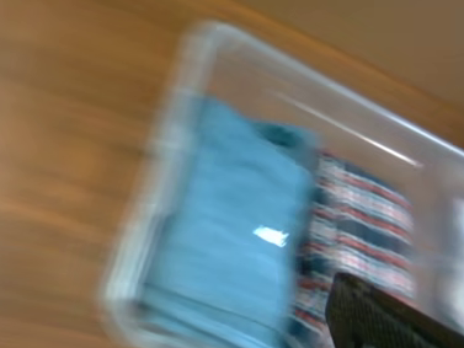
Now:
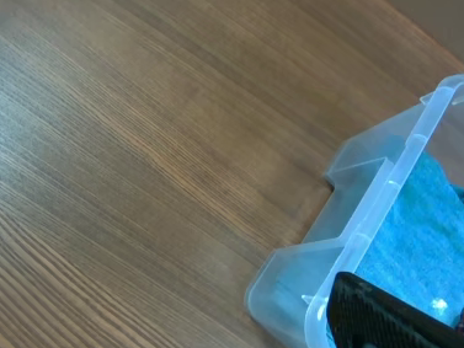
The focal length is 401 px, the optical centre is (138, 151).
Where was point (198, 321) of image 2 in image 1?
[54, 338]
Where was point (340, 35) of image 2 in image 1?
[126, 12]
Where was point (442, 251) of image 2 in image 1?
[255, 184]
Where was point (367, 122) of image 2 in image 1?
[173, 86]
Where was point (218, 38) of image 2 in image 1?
[0, 49]
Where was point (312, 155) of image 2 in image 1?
[127, 134]
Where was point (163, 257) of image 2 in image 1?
out of view
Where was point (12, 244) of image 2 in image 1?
out of view
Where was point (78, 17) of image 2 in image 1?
out of view
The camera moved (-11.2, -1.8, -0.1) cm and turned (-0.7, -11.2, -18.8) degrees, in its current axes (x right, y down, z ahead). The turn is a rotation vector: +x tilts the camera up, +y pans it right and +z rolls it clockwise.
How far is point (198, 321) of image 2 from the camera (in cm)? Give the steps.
Match in image 1: (54, 338)
Lens distortion: small
With the camera's turn undone = (54, 338) rotated by (0.7, 11.2, 18.8) degrees = (80, 303)
Parallax in x = 80 − 198 = -118 px
Pixels from centre = 80 − 138 = -58 px
Depth = (focal length × move right − pixels from centre × move ahead) ÷ parallax = (401 × (-11.2) − (-58) × (-0.1)) ÷ (-118) = (-4491.2 − 5.8) ÷ (-118) = -4497 ÷ (-118) = 38.1 cm
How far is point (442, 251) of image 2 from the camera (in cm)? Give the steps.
Match in image 1: (255, 184)
Lens distortion: too large to triangulate
Estimated depth ≈ 37.5 cm
